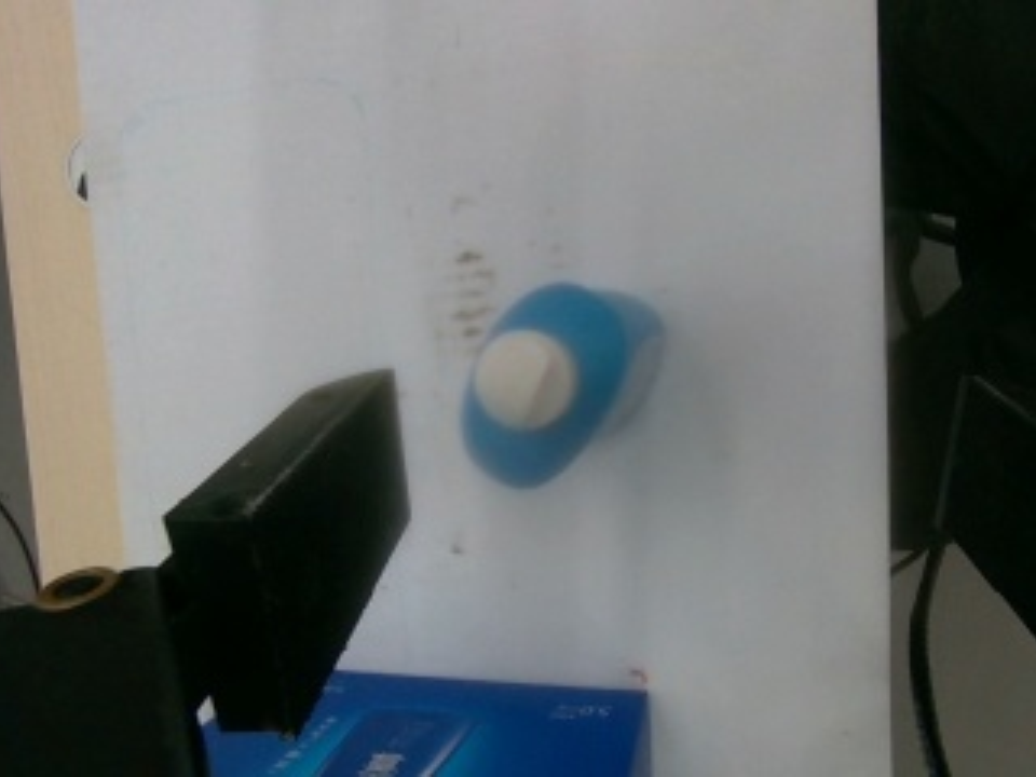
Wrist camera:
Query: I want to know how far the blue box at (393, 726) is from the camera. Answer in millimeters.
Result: ~392 mm
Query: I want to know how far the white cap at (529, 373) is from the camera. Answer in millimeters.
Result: ~223 mm
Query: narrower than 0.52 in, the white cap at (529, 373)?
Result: No
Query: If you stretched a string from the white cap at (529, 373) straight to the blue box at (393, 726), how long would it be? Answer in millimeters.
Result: ~275 mm
